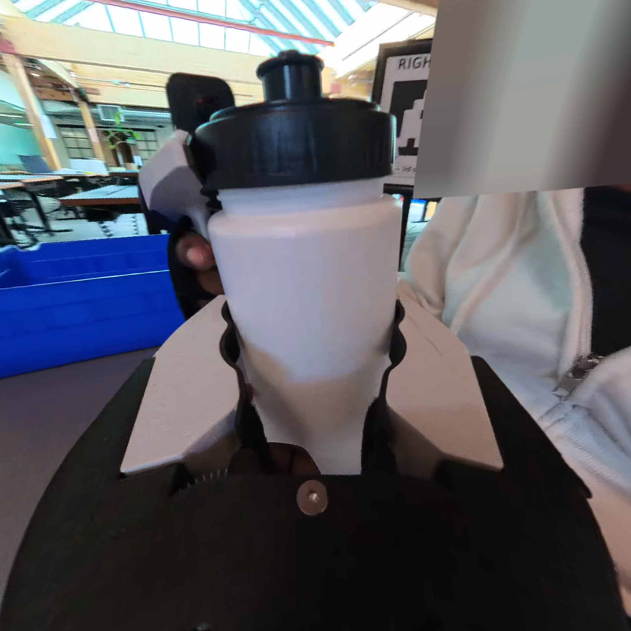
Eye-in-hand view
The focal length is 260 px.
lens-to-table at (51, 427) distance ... 23.4 centimeters.
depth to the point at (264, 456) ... 11.1 centimeters.
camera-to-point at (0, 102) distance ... 476.0 centimeters.
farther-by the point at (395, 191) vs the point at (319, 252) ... 63.4 centimeters.
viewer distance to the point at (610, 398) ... 13.9 centimeters.
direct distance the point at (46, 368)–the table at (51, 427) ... 10.7 centimeters.
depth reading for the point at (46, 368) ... 30.2 centimeters.
